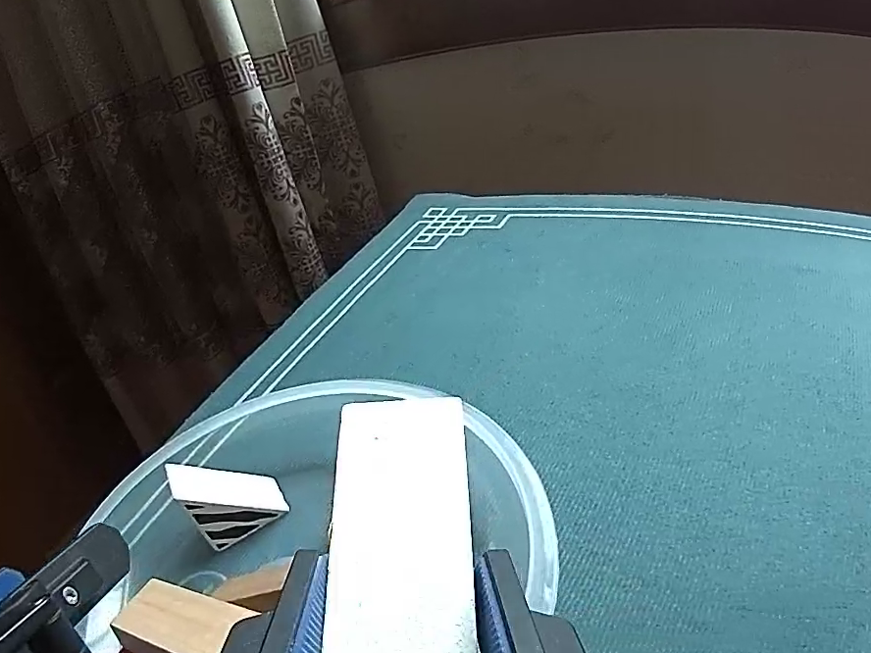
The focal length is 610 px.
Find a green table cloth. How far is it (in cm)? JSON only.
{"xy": [869, 475], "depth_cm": 20.2}
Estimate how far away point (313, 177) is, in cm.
78.6
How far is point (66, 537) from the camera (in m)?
1.131
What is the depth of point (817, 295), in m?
0.294
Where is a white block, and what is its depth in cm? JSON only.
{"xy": [400, 652], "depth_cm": 10.3}
